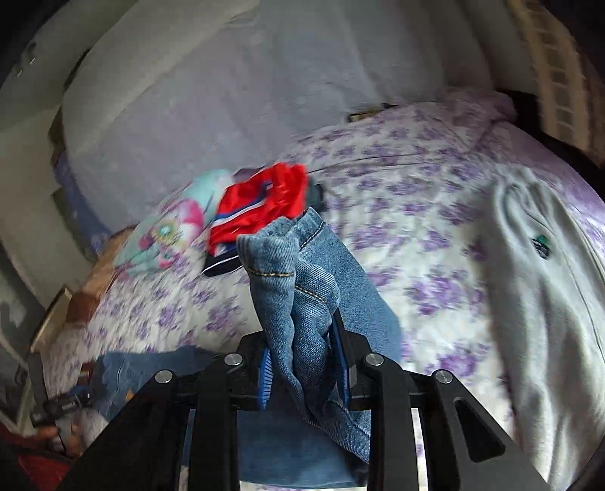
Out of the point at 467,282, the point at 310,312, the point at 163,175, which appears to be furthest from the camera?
the point at 163,175

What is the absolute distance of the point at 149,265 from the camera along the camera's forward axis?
59.6 centimetres

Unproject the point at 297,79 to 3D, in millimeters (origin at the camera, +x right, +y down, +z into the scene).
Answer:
(-19, -533, 548)

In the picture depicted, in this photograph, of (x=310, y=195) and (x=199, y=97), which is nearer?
(x=310, y=195)

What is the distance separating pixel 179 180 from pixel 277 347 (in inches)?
39.32

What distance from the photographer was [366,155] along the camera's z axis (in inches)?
21.38

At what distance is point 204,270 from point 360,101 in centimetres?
62.4

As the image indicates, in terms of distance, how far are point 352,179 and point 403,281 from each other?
330 millimetres

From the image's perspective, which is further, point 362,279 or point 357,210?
point 357,210

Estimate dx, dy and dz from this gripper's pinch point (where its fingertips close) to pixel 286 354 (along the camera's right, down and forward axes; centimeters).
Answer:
(-0.9, 0.6, -3.3)

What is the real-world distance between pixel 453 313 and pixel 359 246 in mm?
184

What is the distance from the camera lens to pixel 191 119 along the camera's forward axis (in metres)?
0.685

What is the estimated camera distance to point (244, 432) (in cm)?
17.5

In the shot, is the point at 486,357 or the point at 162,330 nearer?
the point at 486,357

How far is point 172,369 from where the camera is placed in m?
0.268

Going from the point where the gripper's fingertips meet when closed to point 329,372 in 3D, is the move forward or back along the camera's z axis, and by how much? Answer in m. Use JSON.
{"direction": "back", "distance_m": 0.024}

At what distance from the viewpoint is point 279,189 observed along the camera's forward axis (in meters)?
0.413

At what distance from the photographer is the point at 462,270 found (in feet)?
0.783

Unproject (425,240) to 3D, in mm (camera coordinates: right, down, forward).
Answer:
(177, -24, 305)

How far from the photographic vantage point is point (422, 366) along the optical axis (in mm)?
183

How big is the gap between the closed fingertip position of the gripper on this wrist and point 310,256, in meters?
0.037

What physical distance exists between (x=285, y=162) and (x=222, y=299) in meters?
0.487

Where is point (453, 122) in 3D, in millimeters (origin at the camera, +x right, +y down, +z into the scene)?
(408, -366, 456)

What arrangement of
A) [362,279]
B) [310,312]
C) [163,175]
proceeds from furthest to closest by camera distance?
[163,175]
[362,279]
[310,312]

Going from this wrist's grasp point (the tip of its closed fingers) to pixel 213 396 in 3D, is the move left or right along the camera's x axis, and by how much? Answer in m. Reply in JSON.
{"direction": "left", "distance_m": 0.029}

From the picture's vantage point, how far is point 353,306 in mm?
126

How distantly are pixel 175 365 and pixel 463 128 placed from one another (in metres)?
0.795
